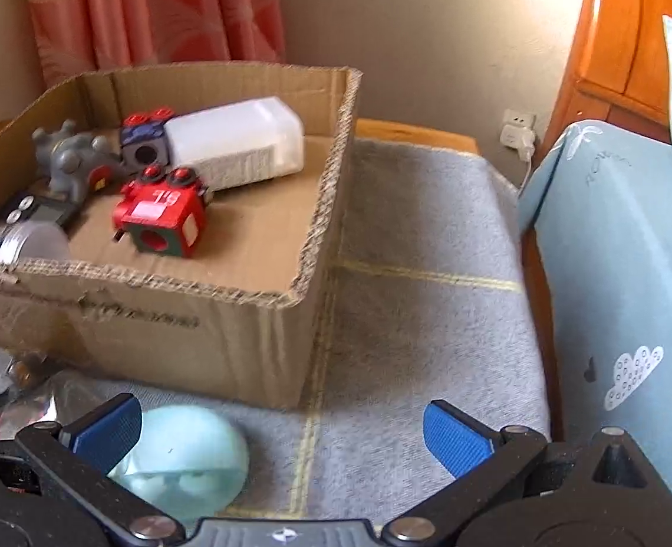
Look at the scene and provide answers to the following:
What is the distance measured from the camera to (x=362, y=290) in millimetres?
255

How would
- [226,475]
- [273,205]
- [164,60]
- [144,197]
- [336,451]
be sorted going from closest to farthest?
[226,475] → [336,451] → [144,197] → [273,205] → [164,60]

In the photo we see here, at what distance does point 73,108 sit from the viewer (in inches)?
12.67

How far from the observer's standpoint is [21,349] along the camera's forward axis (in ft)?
0.606

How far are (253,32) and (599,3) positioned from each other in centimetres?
69.1

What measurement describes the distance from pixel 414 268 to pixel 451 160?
0.146 metres

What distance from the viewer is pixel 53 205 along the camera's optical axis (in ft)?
0.808

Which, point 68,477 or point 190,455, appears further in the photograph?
point 190,455

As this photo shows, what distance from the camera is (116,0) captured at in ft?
1.347

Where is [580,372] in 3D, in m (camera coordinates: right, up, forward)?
(0.418, -0.158, 0.647)

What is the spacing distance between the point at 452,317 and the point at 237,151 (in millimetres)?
165

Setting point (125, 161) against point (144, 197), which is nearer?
point (144, 197)

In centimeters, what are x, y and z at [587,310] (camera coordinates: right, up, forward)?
(43.7, -5.7, 66.8)

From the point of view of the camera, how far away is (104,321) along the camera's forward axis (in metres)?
0.156

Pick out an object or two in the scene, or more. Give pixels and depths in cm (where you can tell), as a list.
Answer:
- red toy cube (161, 222): 21.6 cm
- clear jar (22, 242)
- wooden bed headboard (662, 7)
- white case (240, 145): 26.6 cm
- open cardboard box (193, 331): 15.2 cm
- pale green round toy (187, 461): 15.4 cm

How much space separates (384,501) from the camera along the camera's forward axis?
170 millimetres

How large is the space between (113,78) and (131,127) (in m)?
0.078

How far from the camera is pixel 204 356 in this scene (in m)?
0.163
